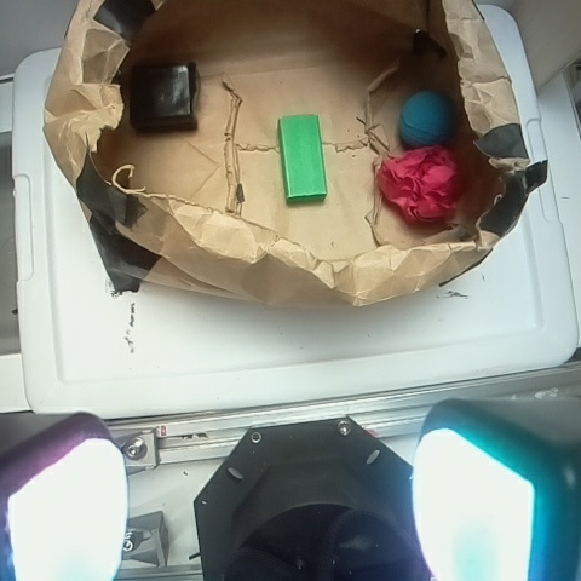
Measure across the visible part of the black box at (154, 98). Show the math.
Actual size ≈ 5.0 cm
Opposite edges: (130, 98), (196, 98)
Size in the image = 196 − 130 = 66 px
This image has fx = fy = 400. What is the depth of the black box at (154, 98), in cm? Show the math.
Depth = focal length × actual size ÷ size in the image = 400 × 5.0 ÷ 66 = 30.3 cm
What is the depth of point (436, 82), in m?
0.278
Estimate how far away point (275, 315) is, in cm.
28.6
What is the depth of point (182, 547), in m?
0.275
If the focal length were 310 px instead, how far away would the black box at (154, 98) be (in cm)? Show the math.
Depth = focal length × actual size ÷ size in the image = 310 × 5.0 ÷ 66 = 23.5 cm
